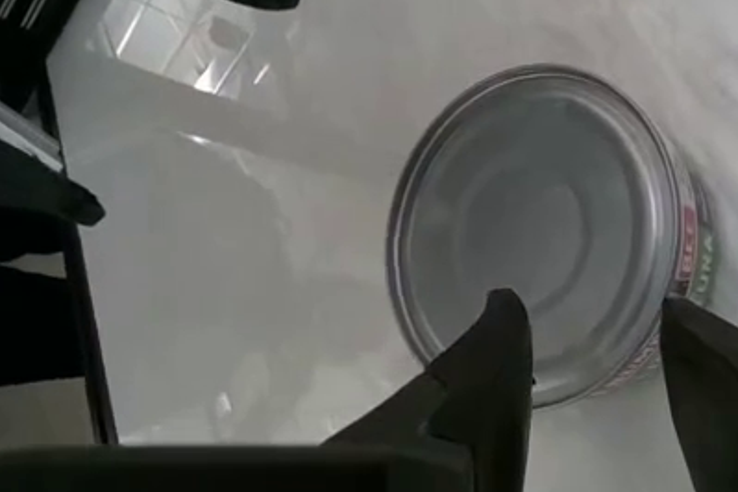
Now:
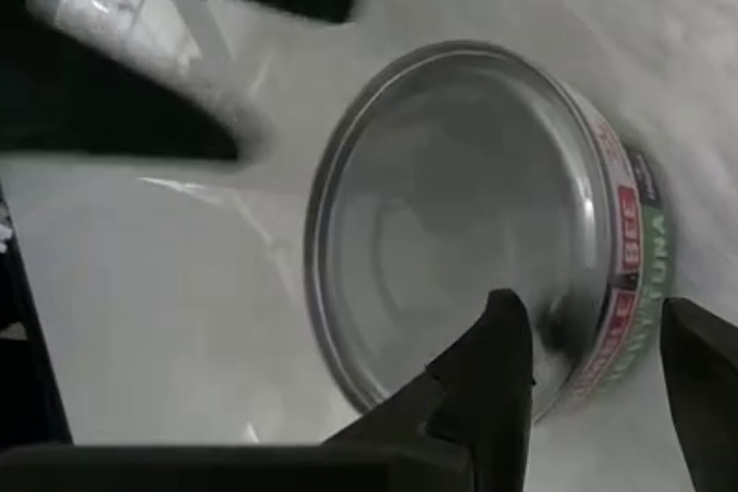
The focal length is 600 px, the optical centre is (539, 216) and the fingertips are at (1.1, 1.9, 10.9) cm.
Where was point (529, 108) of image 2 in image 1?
[619, 132]
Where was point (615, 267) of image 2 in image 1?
[674, 275]
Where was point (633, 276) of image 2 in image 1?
[685, 284]
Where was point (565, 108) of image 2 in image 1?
[649, 136]
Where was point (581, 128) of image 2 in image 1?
[662, 155]
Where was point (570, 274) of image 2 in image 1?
[638, 275]
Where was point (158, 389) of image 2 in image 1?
[217, 339]
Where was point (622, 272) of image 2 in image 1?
[678, 279]
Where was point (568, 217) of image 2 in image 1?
[638, 231]
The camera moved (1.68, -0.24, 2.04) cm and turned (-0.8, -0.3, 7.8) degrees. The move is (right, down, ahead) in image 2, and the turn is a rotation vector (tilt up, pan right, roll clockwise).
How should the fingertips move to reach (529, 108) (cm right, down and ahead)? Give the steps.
In image 1: (619, 132)
Lens distortion: small
With the camera's turn undone = (619, 132) rotated by (0.8, 0.3, -7.8) degrees = (610, 113)
Shift in x = 610 - 529 = 81 px
Pixels from centre = 610 - 539 = 71 px
Depth = (focal length * move right - pixels from centre * move ahead) / shift = (600 * 1.68 - 71 * 2.04) / 81 = (1008 - 144.84) / 81 = 863.16 / 81 = 10.7 cm
Right of the camera = (x - centre x) * depth / focal length = (529 - 539) * 10.7 / 600 = -0.2 cm
Down from the camera = (y - centre y) * depth / focal length = (108 - 216) * 10.7 / 600 = -1.9 cm
From the fingertips = (right, down, depth) - fingertips = (-0.2, -1.9, 10.7) - (1.1, 1.9, 10.9) = (-1.3, -3.8, -0.2) cm
If I closed now, would that point be between the fingertips? no
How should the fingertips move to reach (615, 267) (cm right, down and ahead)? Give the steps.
In image 1: (674, 275)
Lens distortion: small
With the camera's turn undone = (674, 275) rotated by (0.8, 0.3, -7.8) degrees = (683, 248)
Shift in x = 683 - 615 = 68 px
Pixels from centre = 683 - 539 = 144 px
Depth = (focal length * move right - pixels from centre * move ahead) / shift = (600 * 1.68 - 144 * 2.04) / 68 = (1008 - 293.76) / 68 = 714.24 / 68 = 10.5 cm
Right of the camera = (x - centre x) * depth / focal length = (615 - 539) * 10.5 / 600 = 1.3 cm
Down from the camera = (y - centre y) * depth / focal length = (267 - 216) * 10.5 / 600 = 0.9 cm
From the fingertips = (right, down, depth) - fingertips = (1.3, 0.9, 10.5) - (1.1, 1.9, 10.9) = (0.2, -1.0, -0.4) cm
If I closed now, would that point be between the fingertips? maybe
